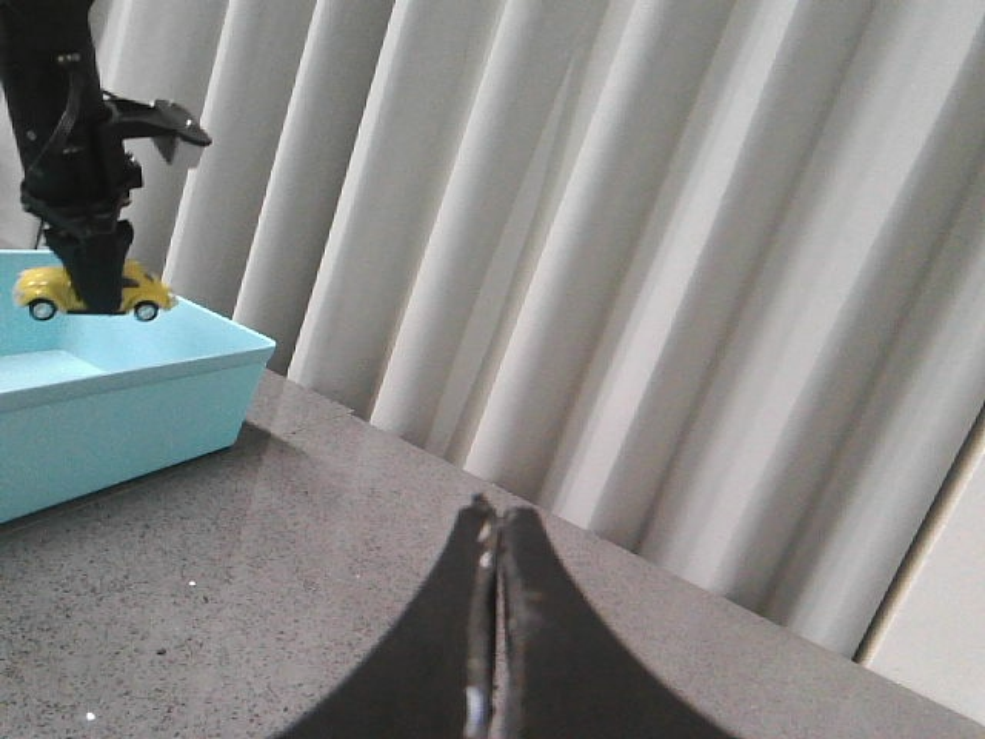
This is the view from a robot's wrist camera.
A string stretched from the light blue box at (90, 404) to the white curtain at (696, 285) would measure 50.6 cm.
